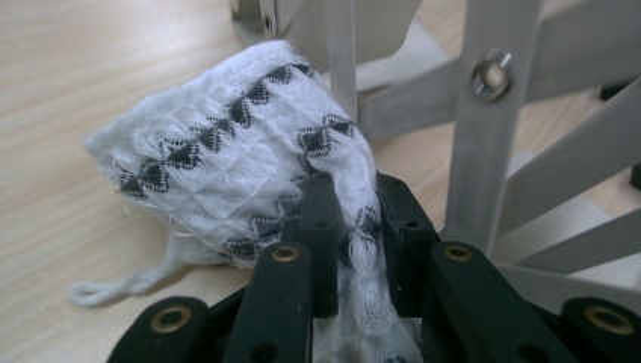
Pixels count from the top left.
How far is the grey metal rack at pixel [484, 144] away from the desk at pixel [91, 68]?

19.0 centimeters

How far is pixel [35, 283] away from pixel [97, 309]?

2.4 centimeters

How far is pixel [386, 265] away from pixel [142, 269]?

9.4 centimeters

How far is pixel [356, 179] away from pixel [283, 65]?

4.2 centimeters

